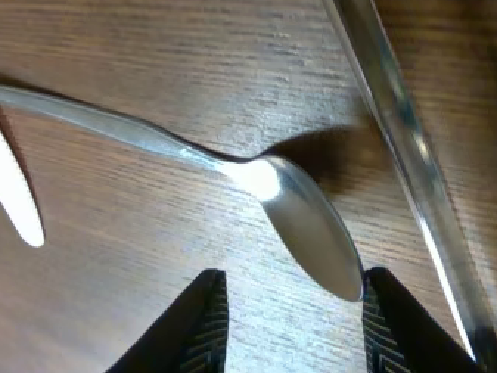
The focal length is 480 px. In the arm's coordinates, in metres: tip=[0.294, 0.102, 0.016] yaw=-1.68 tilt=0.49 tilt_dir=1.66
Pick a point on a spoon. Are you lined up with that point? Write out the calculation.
Spoon: at (266, 176)
Spot straight below the gripper: (342, 220)
Error right in the image ≈ -0.021 m
Error up in the image ≈ 0.006 m
Image right, in the arm's axes = (cos(yaw), sin(yaw)) = (cos(-1.68), sin(-1.68)) = (-0.109, -0.994)
Image up, in the arm's axes = (-sin(yaw), cos(yaw)) = (0.994, -0.109)
Move = error right × image right + error up × image up = -0.021 × (-0.109, -0.994) + 0.006 × (0.994, -0.109) = (0.008, 0.020) m
Goal = tip + move = (0.294, 0.102) + (0.008, 0.020) = (0.302, 0.122) m
Length of the move = √(0.008² + 0.020²) = 0.022 m
Lined up (within 0.02 m)? 0.022 ≥ 0.02, so no
